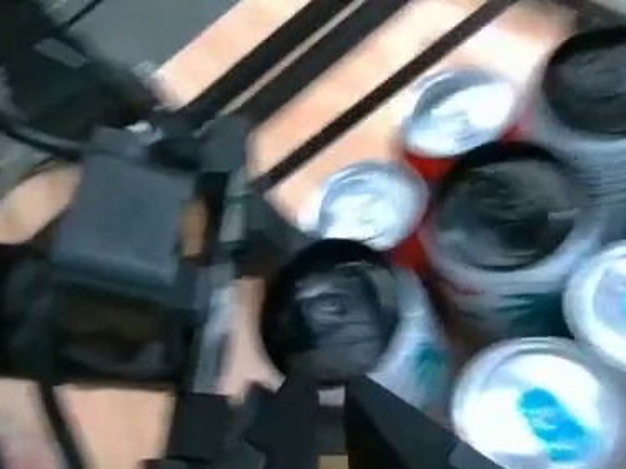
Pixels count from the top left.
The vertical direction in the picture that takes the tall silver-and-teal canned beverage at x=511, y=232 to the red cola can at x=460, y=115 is up.
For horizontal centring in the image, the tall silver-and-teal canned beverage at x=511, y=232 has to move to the left.
